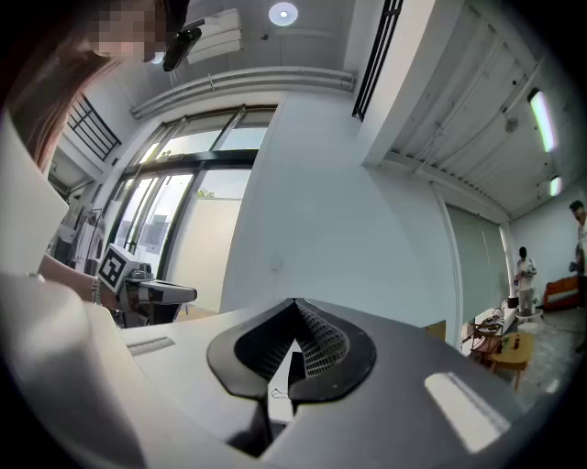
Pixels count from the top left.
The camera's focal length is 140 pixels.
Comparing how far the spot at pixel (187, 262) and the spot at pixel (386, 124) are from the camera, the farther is the spot at pixel (187, 262).
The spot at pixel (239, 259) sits 1053 millimetres from the camera.
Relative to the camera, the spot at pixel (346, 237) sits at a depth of 1134 millimetres.
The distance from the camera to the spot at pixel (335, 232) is 1151 millimetres.
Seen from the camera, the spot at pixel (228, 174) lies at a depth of 1865 millimetres.
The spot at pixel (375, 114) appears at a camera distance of 1052 millimetres.
